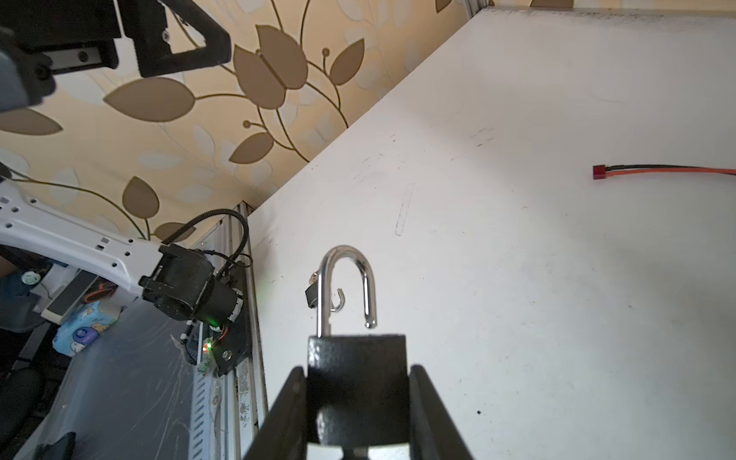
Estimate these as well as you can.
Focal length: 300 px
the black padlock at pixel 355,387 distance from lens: 3.5 inches.
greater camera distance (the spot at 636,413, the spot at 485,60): The spot at 485,60.
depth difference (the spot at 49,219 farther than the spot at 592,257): 2.5 inches.
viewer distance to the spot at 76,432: 22.5 inches.
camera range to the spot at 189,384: 18.8 inches.
